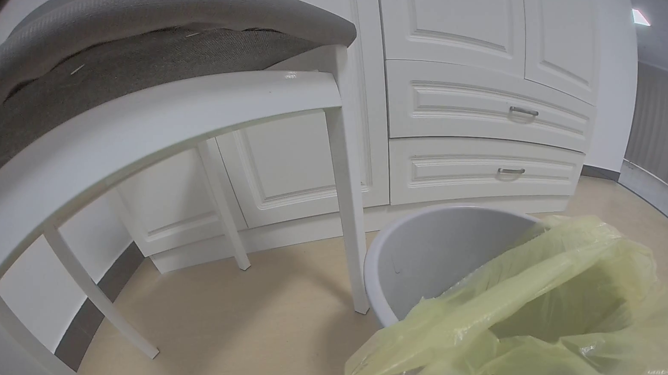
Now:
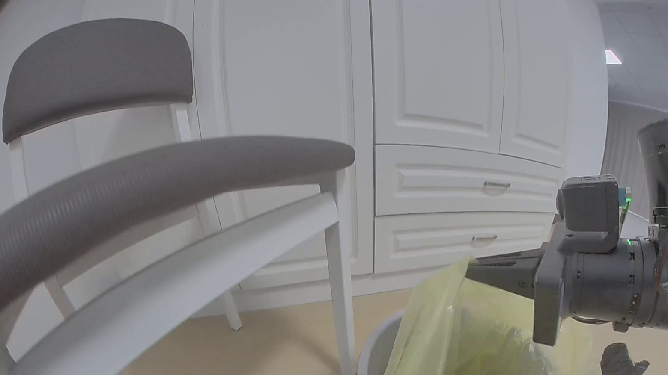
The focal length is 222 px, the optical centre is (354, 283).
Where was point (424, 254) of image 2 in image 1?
[445, 184]
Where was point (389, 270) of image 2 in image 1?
[407, 201]
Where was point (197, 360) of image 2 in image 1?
[204, 302]
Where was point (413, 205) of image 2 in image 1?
[432, 127]
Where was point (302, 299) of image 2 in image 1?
[314, 235]
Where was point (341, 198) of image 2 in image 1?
[344, 81]
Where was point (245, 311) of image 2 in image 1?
[254, 251]
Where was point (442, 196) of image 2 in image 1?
[464, 119]
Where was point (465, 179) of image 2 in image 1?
[488, 102]
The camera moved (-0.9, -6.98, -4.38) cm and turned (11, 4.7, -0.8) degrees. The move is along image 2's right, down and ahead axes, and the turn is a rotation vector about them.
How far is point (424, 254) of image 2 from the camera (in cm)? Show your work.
In image 1: (445, 184)
Lens distortion: too large to triangulate
Depth ≈ 67.6 cm
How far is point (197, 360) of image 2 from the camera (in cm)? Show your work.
In image 1: (204, 302)
Lens distortion: too large to triangulate
Depth ≈ 49.4 cm
